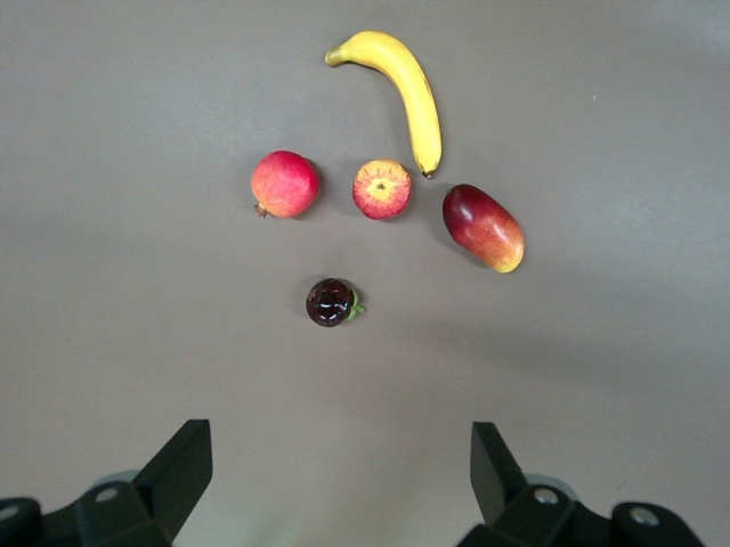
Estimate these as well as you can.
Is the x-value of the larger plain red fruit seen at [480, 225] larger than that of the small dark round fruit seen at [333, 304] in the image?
Yes

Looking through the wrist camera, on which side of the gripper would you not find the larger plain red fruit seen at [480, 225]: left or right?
Left

